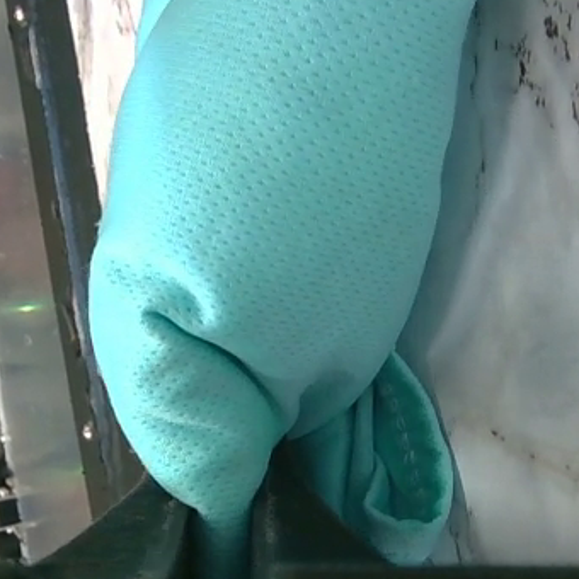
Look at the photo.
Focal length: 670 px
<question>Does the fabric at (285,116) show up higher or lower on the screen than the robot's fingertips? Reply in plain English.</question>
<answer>In the image, the fabric at (285,116) appears higher than the robot's fingertips.</answer>
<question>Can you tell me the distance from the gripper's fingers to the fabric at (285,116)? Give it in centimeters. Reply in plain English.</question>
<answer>The fabric at (285,116) sits 8 centimeters from the gripper's fingertips.</answer>
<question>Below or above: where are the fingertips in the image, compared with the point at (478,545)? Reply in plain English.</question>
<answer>The fingertips appear above the point at (478,545) in the image.</answer>
